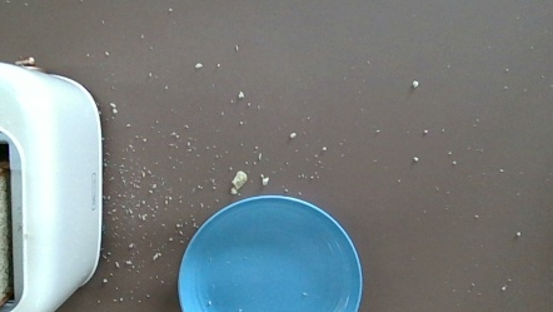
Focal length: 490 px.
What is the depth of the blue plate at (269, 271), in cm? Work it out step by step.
Real size ~ 19.6 cm
Edge pixels: (179, 283), (362, 283)
Apparent size = 362 - 179 = 183 px
Depth = focal length * real size / apparent size = 490 * 19.6 / 183 = 52.5 cm
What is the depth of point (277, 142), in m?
0.523
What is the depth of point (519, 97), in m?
0.514
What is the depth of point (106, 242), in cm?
54.1
